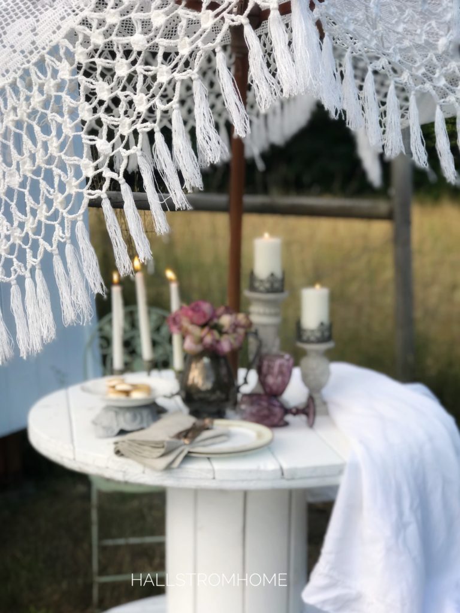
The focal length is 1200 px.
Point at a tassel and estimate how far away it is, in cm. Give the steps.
Location: (259, 70)
Opposite edges: (246, 20), (269, 106)
Apparent size = sqrt((269 - 246)**2 + (106 - 20)**2) = 89 px
Real size ~ 14.5 cm
Depth = focal length * real size / apparent size = 1200 * 14.5 / 89 = 195.5 cm
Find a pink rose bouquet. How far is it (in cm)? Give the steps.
Location: (209, 328)
Opposite edges: (168, 322), (246, 332)
Apparent size = sqrt((246 - 168)**2 + (332 - 322)**2) = 79 px
Real size ~ 18.5 cm
Depth = focal length * real size / apparent size = 1200 * 18.5 / 79 = 281.0 cm
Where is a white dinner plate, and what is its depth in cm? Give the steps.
Location: (236, 439)
Opposite edges: (189, 452), (271, 430)
Apparent size = sqrt((271 - 189)**2 + (452 - 430)**2) = 85 px
Real size ~ 18.9 cm
Depth = focal length * real size / apparent size = 1200 * 18.9 / 85 = 266.8 cm
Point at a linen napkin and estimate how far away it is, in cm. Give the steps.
Location: (165, 442)
Opposite edges: (115, 452), (227, 432)
Apparent size = sqrt((227 - 115)**2 + (452 - 432)**2) = 114 px
Real size ~ 25.0 cm
Depth = focal length * real size / apparent size = 1200 * 25.0 / 114 = 263.2 cm
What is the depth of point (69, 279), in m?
1.997
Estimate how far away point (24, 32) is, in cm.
200.1
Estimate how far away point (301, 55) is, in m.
1.909
